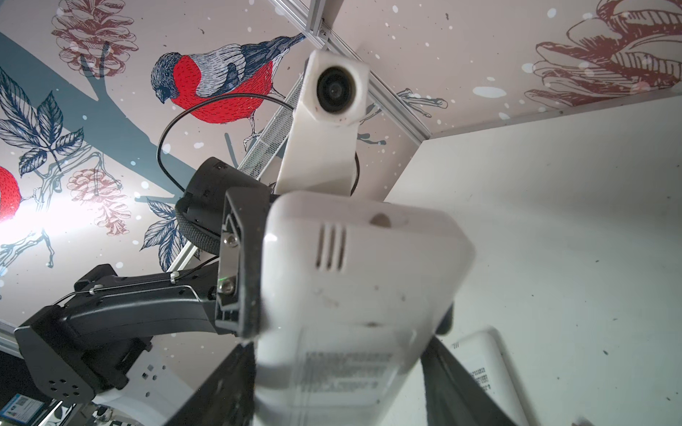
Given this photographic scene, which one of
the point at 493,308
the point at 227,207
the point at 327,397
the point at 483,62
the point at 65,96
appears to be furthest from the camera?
the point at 65,96

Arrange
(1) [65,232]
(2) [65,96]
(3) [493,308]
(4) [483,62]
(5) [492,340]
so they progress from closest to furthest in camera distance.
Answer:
(5) [492,340], (3) [493,308], (4) [483,62], (2) [65,96], (1) [65,232]

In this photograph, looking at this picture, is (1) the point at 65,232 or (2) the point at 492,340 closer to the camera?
(2) the point at 492,340

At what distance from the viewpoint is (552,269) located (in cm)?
26.7

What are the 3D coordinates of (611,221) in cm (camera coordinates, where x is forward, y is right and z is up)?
(24.8, 27.2, -0.8)

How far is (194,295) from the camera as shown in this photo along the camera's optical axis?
246 mm

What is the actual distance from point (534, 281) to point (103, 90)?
90.6 centimetres

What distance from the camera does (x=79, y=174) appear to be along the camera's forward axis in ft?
1.942

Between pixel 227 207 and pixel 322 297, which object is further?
pixel 227 207

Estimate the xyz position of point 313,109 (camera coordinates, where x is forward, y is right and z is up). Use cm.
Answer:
(13.3, -1.5, 5.3)

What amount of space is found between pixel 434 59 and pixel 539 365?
1.659 ft

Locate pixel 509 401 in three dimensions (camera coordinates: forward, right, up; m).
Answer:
(0.226, 0.152, -0.161)

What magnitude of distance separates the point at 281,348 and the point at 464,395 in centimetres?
5.1

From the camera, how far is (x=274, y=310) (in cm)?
6.4

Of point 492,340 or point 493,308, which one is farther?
point 493,308

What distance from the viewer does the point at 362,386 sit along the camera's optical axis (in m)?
0.080

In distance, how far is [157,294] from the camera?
254 millimetres

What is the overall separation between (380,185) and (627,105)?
20.70 inches

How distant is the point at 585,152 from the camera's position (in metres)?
0.305

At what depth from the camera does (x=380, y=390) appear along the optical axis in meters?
0.082

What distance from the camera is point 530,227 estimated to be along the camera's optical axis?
1.027 feet

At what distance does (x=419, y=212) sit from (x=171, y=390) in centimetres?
46.9

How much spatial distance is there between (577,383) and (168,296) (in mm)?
380
